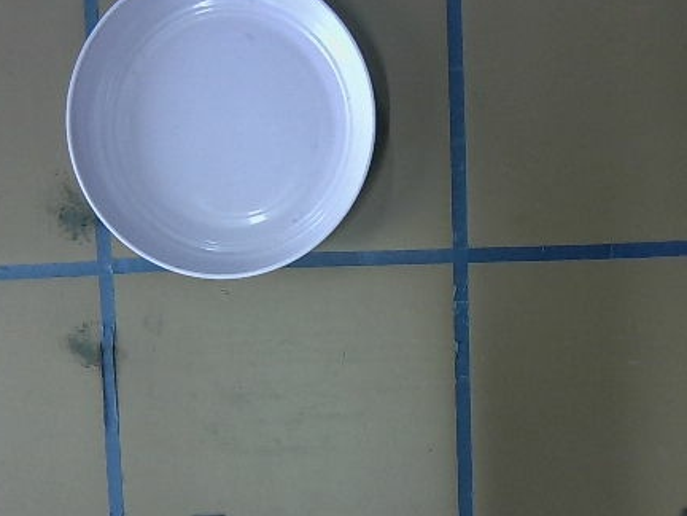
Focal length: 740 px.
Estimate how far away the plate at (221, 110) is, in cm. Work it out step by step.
True span ≈ 19.7 cm
Edges: (67, 120), (374, 120)
Span in pixels = 374 - 67 = 307 px
Distance from the camera = focal length × true span / span in pixels = 740 × 19.7 / 307 = 47.5 cm
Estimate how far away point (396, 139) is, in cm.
48.3
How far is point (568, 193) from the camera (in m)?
0.478
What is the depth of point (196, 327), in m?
0.498
